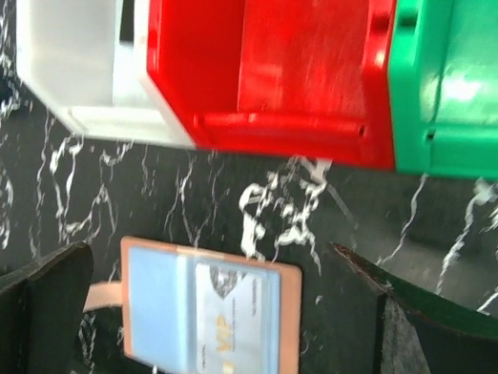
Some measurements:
Query: Question for the scene: gripper goes 0.72 in ahead in its facing direction — is the whitish credit card still beyond it?
A. No B. Yes
Result: B.
Query: side-to-side offset of the whitish credit card from fingertips
Result: right: 0.5 in
